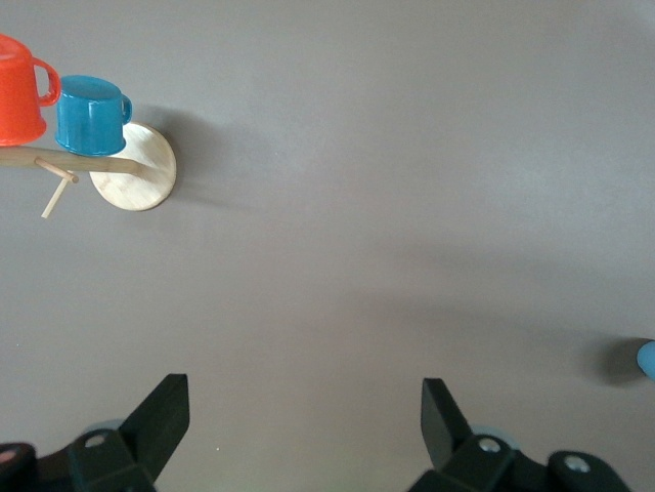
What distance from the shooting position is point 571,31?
55.0cm

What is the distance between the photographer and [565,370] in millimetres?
632

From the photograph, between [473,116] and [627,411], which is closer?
[473,116]

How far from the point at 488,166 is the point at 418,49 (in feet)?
0.643

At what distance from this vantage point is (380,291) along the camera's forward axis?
620 mm

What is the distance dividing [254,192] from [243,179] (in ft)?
0.081

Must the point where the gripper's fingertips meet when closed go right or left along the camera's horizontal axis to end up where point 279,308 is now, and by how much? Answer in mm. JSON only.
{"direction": "left", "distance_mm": 70}

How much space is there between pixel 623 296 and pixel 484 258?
0.226 metres

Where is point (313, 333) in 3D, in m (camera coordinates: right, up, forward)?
(-0.027, -0.133, 0.635)

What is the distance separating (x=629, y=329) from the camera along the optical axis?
0.618 m

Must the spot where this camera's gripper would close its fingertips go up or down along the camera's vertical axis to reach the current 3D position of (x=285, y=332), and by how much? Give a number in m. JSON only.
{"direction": "down", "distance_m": 0.069}

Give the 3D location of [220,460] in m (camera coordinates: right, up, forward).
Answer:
(-0.189, -0.361, 0.677)

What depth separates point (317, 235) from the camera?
23.96 inches

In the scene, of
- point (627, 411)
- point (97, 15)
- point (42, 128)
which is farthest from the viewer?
point (627, 411)

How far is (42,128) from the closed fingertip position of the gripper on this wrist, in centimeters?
36.3

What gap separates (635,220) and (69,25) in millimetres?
882

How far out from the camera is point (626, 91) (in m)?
0.561

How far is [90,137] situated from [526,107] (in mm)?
576

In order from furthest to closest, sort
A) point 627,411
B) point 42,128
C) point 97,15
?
point 627,411, point 97,15, point 42,128

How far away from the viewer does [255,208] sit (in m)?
0.605

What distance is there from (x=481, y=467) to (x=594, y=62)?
649 mm

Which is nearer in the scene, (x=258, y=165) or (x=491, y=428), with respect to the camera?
(x=258, y=165)

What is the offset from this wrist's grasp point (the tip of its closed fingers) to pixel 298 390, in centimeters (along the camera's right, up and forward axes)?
(-4.3, -16.7, 48.7)

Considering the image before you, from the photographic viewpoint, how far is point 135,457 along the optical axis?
0.380ft

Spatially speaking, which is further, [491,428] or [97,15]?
[491,428]

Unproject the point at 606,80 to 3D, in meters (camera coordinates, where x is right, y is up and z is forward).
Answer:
(0.392, 0.241, 0.559)

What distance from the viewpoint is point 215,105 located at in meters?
0.582
